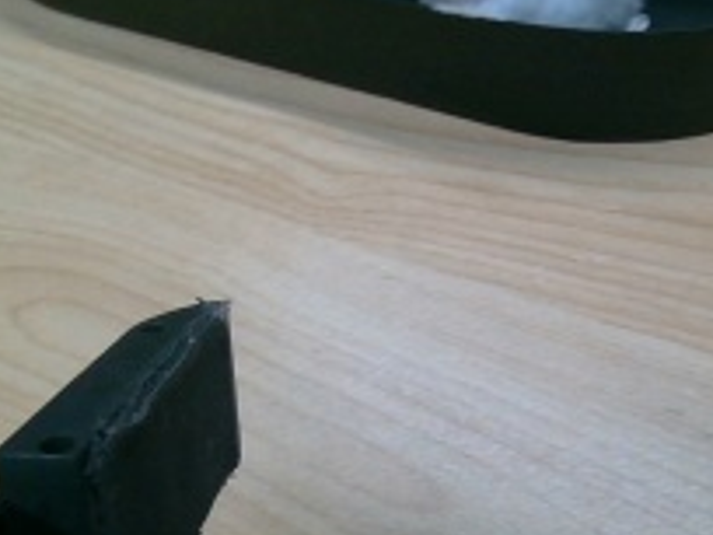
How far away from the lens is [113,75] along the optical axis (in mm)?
228

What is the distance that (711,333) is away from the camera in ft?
0.464

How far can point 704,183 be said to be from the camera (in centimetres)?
16.7

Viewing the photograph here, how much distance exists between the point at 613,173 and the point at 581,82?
0.072 feet

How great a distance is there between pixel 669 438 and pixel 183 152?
0.136m

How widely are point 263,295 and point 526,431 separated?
6.4cm

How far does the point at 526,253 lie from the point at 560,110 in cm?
3.9

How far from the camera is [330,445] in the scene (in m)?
0.140

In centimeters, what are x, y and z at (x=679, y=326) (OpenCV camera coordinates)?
(6.4, 1.2, 14.3)

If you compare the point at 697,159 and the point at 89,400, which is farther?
the point at 697,159

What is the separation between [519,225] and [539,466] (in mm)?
58

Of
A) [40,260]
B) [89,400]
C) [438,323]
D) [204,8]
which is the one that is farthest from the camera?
[204,8]

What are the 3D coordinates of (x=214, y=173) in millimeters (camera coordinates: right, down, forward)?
(-34, -23, 194)

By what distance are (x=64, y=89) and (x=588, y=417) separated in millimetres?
172

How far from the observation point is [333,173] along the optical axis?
0.187 m

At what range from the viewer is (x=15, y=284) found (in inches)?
7.06

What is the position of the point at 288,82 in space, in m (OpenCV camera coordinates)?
(-0.018, -0.050, 0.213)

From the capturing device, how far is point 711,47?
158 mm

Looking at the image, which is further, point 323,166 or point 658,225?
point 323,166

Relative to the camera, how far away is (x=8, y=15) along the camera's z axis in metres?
0.257

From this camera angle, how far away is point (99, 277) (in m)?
0.177

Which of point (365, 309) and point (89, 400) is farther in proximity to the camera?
point (365, 309)

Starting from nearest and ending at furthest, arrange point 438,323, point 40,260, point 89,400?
point 89,400
point 438,323
point 40,260
